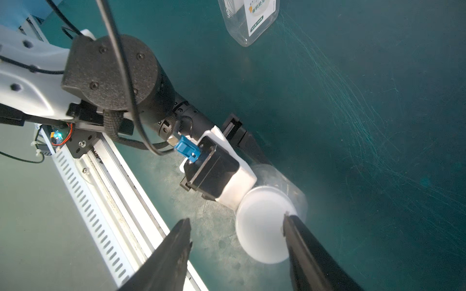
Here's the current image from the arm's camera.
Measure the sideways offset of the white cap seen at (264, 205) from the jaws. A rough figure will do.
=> 2 centimeters right
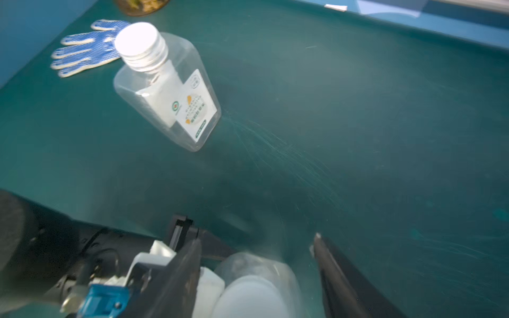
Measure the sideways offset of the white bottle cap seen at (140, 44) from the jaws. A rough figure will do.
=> 11 centimeters left
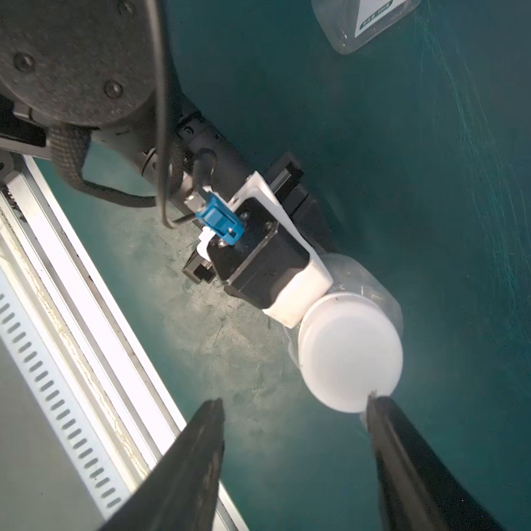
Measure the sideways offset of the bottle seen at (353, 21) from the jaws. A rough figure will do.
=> 5 centimeters right
